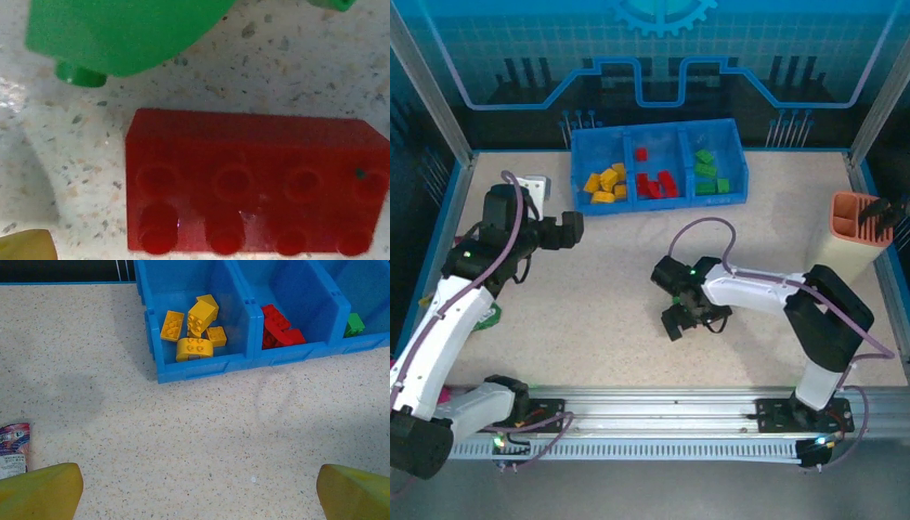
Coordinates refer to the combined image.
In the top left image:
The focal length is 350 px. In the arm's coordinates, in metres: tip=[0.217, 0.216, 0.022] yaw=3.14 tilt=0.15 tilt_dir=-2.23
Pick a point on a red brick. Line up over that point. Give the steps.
Red brick: at (260, 181)
Going straight down, the gripper lands at: (225, 247)
Error right in the image ≈ 0.008 m
Error up in the image ≈ 0.022 m
Image right, in the arm's axes = (cos(yaw), sin(yaw)) = (cos(3.14), sin(3.14)) = (-1.000, 0.002)
Image up, in the arm's axes = (-sin(yaw), cos(yaw)) = (-0.002, -1.000)
Move = error right · image right + error up · image up = 0.008 · (-1.000, 0.002) + 0.022 · (-0.002, -1.000) = (-0.008, -0.022) m
Target = tip + move = (0.217, 0.216) + (-0.008, -0.022) = (0.209, 0.194) m
Length of the move = √((-0.008)² + (-0.022)²) = 0.023 m
Lined up already (within 0.02 m)? 0.023 ≥ 0.02, so no
